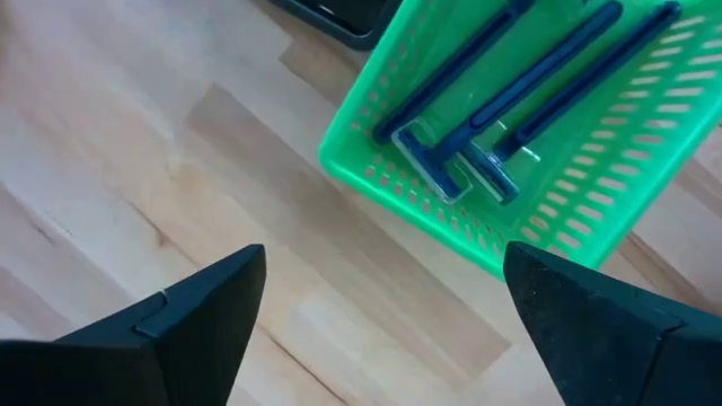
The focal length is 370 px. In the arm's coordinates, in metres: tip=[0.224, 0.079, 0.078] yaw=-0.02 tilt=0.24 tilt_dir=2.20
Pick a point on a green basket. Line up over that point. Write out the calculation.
Green basket: at (615, 148)
Spot straight below the gripper: (406, 211)
Offset right in the image ≈ 0.090 m
Offset up in the image ≈ 0.035 m
Image right, in the arm's axes = (cos(yaw), sin(yaw)) = (cos(-0.02), sin(-0.02)) = (1.000, -0.020)
Image up, in the arm's axes = (-sin(yaw), cos(yaw)) = (0.020, 1.000)
Move = offset right × image right + offset up × image up = 0.090 × (1.000, -0.020) + 0.035 × (0.020, 1.000) = (0.091, 0.033) m
Target = tip + move = (0.224, 0.079) + (0.091, 0.033) = (0.315, 0.112) m
Length of the move = √(0.091² + 0.033²) = 0.097 m
Lined up to begin with (within 0.02 m)? 0.097 ≥ 0.02, so no
